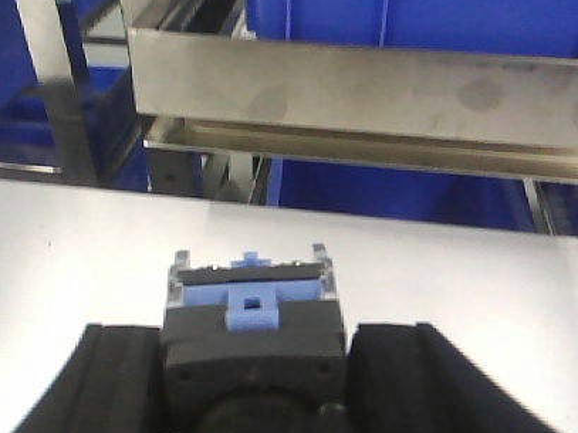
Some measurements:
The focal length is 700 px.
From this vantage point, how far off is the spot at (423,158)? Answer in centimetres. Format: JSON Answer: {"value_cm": 54.7}
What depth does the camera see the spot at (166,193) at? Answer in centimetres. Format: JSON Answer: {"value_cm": 78.8}
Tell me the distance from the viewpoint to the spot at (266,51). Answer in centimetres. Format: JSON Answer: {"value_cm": 49.6}
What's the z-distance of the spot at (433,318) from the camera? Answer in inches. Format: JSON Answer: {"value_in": 21.3}
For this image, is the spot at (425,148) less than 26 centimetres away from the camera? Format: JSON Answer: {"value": false}
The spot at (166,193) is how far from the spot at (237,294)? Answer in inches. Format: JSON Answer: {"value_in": 27.0}
